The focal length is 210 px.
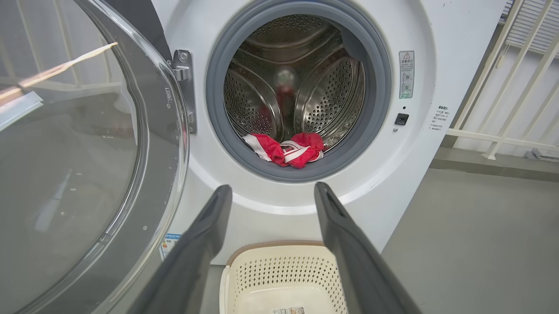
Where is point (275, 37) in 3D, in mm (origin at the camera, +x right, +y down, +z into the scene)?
(-9, -305, 558)

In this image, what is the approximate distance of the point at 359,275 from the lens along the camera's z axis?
0.190 feet

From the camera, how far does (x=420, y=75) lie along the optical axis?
350 millimetres

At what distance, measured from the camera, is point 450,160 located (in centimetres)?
115.0

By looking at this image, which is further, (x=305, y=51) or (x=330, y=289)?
(x=305, y=51)

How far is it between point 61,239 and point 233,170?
0.263 metres

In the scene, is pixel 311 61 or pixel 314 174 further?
pixel 311 61

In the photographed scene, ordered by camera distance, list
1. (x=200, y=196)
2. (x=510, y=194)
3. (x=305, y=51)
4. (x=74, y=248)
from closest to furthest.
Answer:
(x=74, y=248) → (x=200, y=196) → (x=305, y=51) → (x=510, y=194)

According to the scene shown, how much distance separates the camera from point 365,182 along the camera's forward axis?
1.452ft

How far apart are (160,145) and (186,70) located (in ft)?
0.477

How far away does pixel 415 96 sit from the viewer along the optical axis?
0.367 m

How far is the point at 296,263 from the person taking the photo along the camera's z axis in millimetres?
502

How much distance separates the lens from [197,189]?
0.410m

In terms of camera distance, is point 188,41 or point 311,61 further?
point 311,61

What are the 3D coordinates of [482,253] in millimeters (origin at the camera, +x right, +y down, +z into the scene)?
(695, 346, 688)

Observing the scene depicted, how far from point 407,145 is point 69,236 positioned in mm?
499

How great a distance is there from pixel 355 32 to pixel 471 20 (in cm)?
17.4

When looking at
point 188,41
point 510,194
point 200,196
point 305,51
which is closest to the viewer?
point 188,41

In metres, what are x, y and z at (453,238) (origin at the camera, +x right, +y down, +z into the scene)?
(0.629, 0.311, 0.742)

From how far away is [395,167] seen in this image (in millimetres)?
414

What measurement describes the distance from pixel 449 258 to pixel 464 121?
33.39 inches

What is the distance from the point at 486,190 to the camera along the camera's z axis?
1.067m

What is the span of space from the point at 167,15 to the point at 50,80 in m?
0.191
